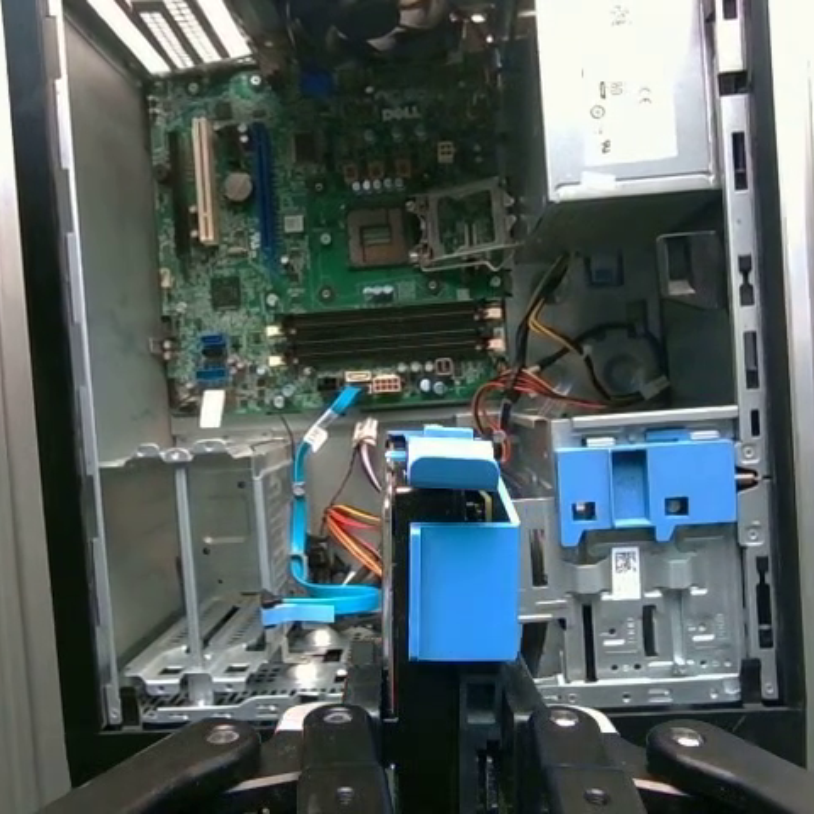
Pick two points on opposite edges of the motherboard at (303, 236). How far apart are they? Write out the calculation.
True span ~ 24.4 cm
Endpoints: (160, 243), (509, 227)
Apparent span = sqrt((509 - 160)**2 + (243 - 227)**2) = 349 px
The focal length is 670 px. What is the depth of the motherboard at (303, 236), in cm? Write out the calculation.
Depth = focal length * true span / apparent span = 670 * 24.4 / 349 = 46.8 cm
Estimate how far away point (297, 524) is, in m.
0.42
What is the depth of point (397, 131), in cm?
45.8
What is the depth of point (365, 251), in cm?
46.6
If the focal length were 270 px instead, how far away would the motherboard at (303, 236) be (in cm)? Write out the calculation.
Depth = focal length * true span / apparent span = 270 * 24.4 / 349 = 18.9 cm
